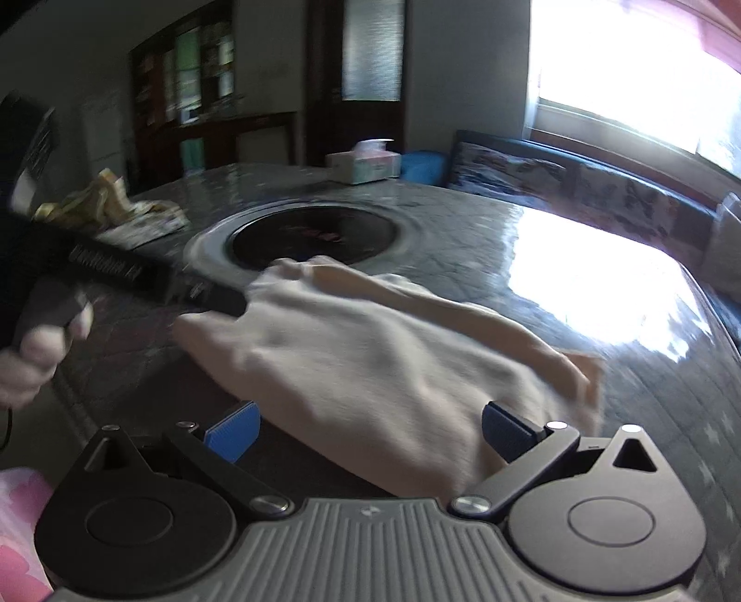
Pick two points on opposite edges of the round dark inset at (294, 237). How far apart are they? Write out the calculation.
True size ≈ 23.1 cm
Endpoints: (227, 242), (399, 230)
Size in the image = √((399 - 227)² + (242 - 230)²) = 172 px
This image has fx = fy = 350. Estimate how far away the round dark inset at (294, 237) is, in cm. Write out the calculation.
Depth = focal length · true size / size in the image = 350 · 23.1 / 172 = 47.0 cm
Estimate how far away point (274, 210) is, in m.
0.521
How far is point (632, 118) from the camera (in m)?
1.702
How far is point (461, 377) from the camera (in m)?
0.203
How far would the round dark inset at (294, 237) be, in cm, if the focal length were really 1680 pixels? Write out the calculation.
Depth = focal length · true size / size in the image = 1680 · 23.1 / 172 = 225.6 cm
